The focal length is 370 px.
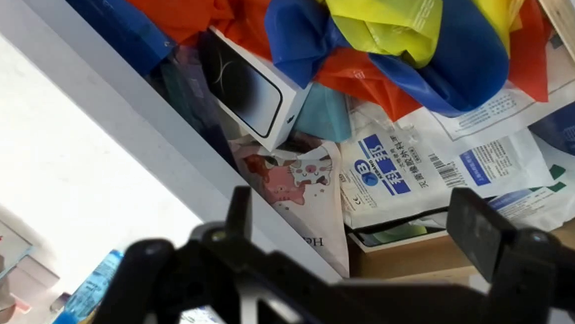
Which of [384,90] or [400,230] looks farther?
[400,230]

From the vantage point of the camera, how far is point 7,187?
1.621 ft

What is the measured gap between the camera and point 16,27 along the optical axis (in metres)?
0.293

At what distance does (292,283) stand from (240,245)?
28 mm

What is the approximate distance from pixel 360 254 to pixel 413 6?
1.133ft

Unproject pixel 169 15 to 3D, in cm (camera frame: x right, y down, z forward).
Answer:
(-11.8, -14.6, 36.0)

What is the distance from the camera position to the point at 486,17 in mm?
278

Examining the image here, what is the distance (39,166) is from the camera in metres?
0.408

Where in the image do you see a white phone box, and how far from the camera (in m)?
(252, 88), 0.388 m

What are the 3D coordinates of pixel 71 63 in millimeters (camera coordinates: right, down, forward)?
(-188, -86, 314)

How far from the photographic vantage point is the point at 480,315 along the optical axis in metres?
0.077

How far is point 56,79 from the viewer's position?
30.1 centimetres

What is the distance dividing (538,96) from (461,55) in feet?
0.235

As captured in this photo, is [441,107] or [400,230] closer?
[441,107]

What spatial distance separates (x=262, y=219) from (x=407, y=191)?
17.4 centimetres

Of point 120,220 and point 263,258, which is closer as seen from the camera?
point 263,258

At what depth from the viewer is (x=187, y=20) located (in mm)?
363

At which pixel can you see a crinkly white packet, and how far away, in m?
[431,173], 0.390 m

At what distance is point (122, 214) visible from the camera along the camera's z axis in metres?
0.403
